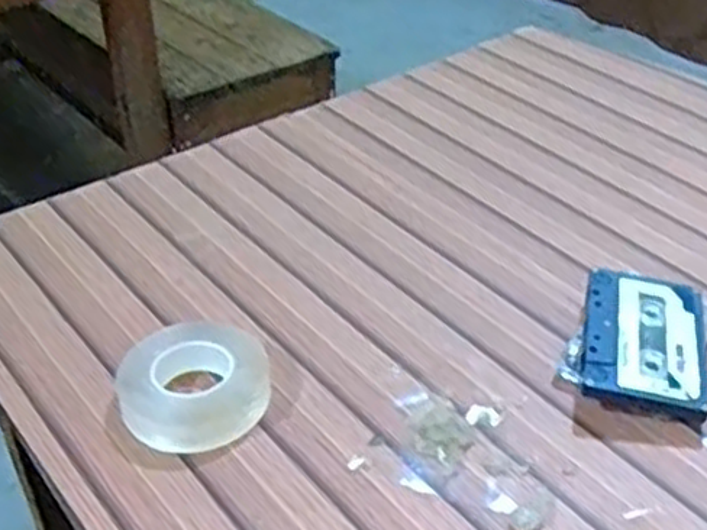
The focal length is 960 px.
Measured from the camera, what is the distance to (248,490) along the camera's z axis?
1.500ft

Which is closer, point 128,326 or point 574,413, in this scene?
point 574,413

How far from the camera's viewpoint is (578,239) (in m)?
0.628

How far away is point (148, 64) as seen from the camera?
143.3 centimetres

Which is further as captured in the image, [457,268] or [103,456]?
[457,268]

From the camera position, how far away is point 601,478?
18.09 inches

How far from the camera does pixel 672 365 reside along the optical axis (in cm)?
49.3

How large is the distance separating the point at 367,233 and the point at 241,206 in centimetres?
9.5

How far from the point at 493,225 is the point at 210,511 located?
0.291m

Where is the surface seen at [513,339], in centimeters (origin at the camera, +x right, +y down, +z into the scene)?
(9.1, 4.2, 54.0)

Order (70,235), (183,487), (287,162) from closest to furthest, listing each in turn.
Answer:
(183,487) < (70,235) < (287,162)

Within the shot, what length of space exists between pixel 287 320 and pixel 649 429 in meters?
0.209

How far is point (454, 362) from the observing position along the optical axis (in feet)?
1.712

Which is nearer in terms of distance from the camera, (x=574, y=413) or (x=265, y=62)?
(x=574, y=413)

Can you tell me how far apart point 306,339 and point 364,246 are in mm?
99

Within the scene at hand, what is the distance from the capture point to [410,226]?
63.8 centimetres

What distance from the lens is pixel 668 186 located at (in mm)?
674

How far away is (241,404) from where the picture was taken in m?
0.488

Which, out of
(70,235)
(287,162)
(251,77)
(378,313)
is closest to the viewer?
(378,313)

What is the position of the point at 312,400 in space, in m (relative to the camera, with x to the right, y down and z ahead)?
(-0.022, 0.071, 0.503)

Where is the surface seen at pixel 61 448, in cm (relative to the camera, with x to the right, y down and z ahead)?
(-14.7, 9.2, 48.6)

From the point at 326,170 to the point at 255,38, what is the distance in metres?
0.985

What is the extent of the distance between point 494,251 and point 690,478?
0.208m
